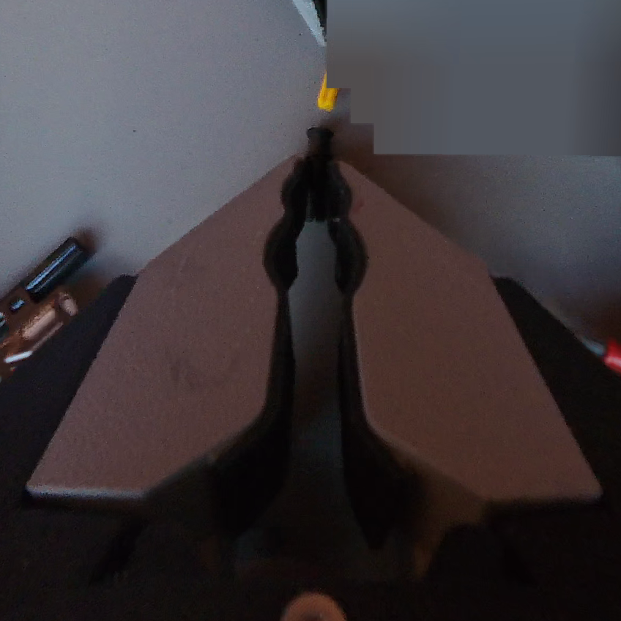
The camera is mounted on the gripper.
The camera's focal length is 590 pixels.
Estimate the distance between the camera and pixel (360, 376). Report lengths in inches. Round it. Answer: 3 in
Find the depth of pixel (577, 320). Report lengths in inches. Round it. Answer: 6 in
Which of these is closer to the viewer: pixel (600, 477) or pixel (39, 13)? Answer: Pixel (600, 477)
Does pixel (607, 403) lie beyond 2 in of the camera? Write 1 for yes and 0 for no. Answer: 1
How far back from the lens is pixel (275, 288)? Report lengths in inches. Round it. Answer: 4 in
Guess how far pixel (231, 513) is from the lens. Report lengths in inches. Round it. Answer: 3 in
Checking: how far is pixel (577, 320) from pixel (360, 376)? Report lengths in inches. Round it. Answer: 3 in
Kindly provide the distance between pixel (275, 288) and pixel (600, 477). Report lengths in inches. Round it. Answer: 2 in
